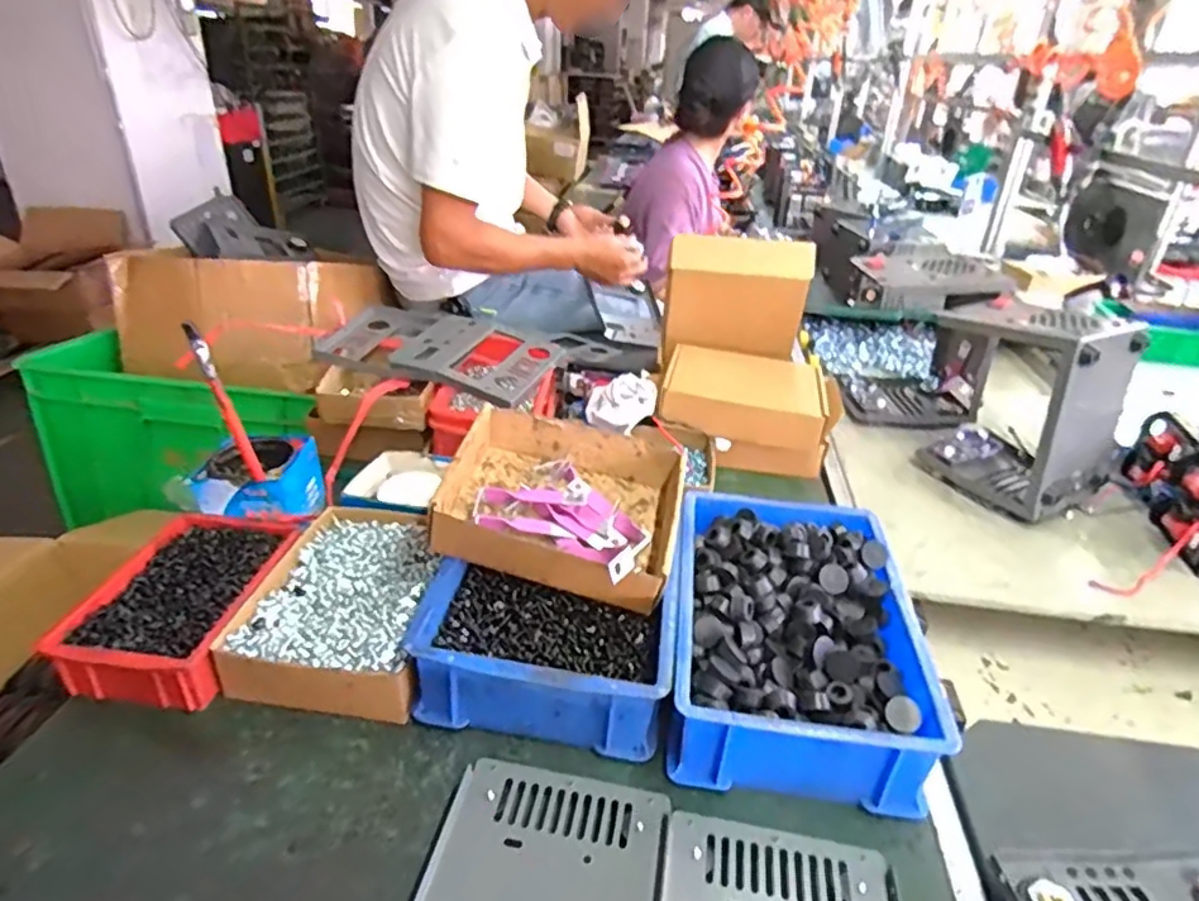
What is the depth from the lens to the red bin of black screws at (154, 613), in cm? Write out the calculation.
Edge pixels: (104, 699), (303, 518)
Real size across the line of sight ≈ 24.5 cm
Size in the image = √((303 − 104)² + (699 − 518)²) = 269 px
Focal length ≈ 710 px
Distance from the camera = focal length × real size / size in the image = 710 × 24.5 / 269 = 64.7 cm
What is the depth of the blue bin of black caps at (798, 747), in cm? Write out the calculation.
Edge pixels: (812, 504), (812, 797)
Real size across the line of sight ≈ 26.1 cm
Size in the image = 797 − 504 = 293 px
Distance from the camera = focal length × real size / size in the image = 710 × 26.1 / 293 = 63.2 cm
